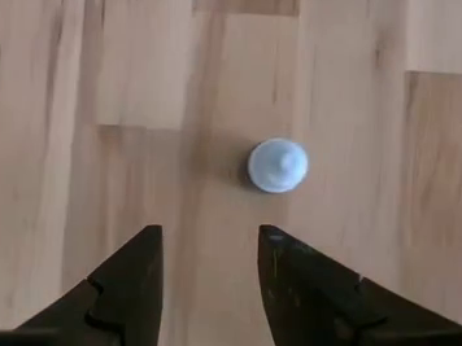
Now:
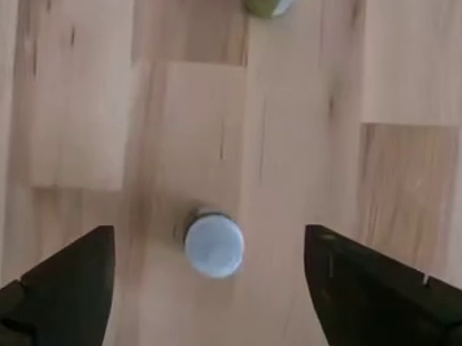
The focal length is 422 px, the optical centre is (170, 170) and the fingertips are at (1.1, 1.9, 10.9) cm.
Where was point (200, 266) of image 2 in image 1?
[261, 184]
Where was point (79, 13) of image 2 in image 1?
out of view
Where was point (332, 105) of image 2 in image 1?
[378, 54]
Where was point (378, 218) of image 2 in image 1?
[422, 159]
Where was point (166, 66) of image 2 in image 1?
[224, 17]
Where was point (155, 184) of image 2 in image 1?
[213, 124]
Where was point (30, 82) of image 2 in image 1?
[98, 30]
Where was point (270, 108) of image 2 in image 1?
[320, 55]
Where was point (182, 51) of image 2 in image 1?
[239, 3]
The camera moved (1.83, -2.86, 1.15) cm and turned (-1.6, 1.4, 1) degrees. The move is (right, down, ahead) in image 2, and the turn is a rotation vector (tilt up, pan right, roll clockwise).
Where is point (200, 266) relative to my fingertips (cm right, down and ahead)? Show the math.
Match in image 1: (261, 184)
Lens distortion: small
Corrected for the turn = (261, 184) rotated by (1.6, -1.4, -1) degrees = (250, 171)
Parallax in y = 171 - 266 = -95 px
Pixels from centre = 171 - 170 = 1 px
Depth = (focal length * move down - pixels from centre * move ahead) / parallax = (422 * (-2.86) - 1 * 1.15) / (-95) = (-1206.92 - 1.15) / (-95) = -1208.07 / (-95) = 12.7 cm
Right of the camera = (x - centre x) * depth / focal length = (200 - 170) * 12.7 / 422 = 0.9 cm
Down from the camera = (y - centre y) * depth / focal length = (266 - 170) * 12.7 / 422 = 2.9 cm
From the fingertips = (right, down, depth) - fingertips = (0.9, 2.9, 12.7) - (1.1, 1.9, 10.9) = (-0.2, 1.0, 1.8) cm
Would the fingertips close on that exact spot? maybe
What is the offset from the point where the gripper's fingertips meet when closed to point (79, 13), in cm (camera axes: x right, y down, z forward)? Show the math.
Match in image 1: out of view, so can't triangulate
Depth by eye ≈ 15.9 cm
Right of the camera = (x - centre x) * depth / focal length = (79 - 170) * 15.9 / 422 = -3.4 cm
Down from the camera = (y - centre y) * depth / focal length = (13 - 170) * 15.9 / 422 = -5.9 cm
From the fingertips = (right, down, depth) - fingertips = (-3.4, -5.9, 15.9) - (1.1, 1.9, 10.9) = (-4.5, -7.8, 5.0) cm
Would the fingertips close on that exact spot? no
